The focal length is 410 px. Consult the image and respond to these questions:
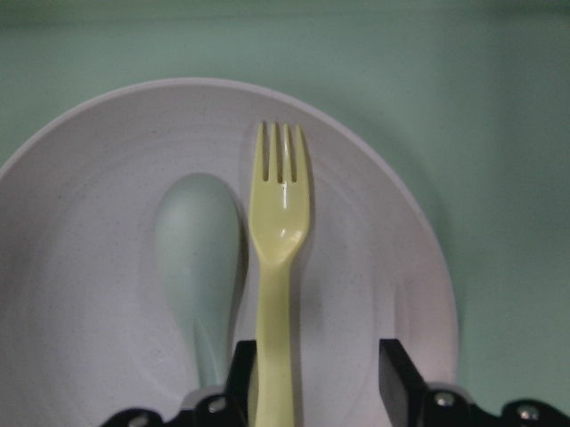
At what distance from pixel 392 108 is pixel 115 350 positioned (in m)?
0.160

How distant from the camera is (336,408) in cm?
17.7

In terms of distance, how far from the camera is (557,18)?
0.565 feet

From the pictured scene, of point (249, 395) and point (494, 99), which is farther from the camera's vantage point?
point (494, 99)

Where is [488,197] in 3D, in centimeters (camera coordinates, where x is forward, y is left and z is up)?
(17.6, -8.6, 0.8)

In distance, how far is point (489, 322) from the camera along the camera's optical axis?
177 mm

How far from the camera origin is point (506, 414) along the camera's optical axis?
11.1 centimetres

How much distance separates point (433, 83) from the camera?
0.176m

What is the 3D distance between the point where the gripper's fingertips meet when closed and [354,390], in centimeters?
2.9

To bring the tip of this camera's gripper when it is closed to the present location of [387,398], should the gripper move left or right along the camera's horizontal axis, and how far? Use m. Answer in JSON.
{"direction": "right", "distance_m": 0.022}

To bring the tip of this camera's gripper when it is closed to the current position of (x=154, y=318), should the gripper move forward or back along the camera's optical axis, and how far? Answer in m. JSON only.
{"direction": "forward", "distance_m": 0.021}

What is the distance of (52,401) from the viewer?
17.9cm

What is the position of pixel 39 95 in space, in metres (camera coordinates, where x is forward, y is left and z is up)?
(0.186, 0.111, 0.054)

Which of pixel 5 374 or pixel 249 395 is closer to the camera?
pixel 249 395

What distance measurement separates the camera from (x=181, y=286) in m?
0.169

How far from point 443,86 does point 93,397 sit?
20.4cm

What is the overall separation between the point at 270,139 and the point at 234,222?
38mm

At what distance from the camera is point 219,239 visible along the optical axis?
6.67 inches

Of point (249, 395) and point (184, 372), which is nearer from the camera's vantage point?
point (249, 395)

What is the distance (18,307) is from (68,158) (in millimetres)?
69

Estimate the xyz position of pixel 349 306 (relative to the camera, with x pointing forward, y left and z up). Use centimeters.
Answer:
(17.6, -2.7, -3.9)

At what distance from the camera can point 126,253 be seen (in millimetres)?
180

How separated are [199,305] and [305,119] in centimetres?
8.6

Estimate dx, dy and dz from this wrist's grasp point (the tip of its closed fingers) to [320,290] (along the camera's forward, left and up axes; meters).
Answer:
(0.017, -0.002, 0.025)

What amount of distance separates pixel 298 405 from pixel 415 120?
0.435 feet
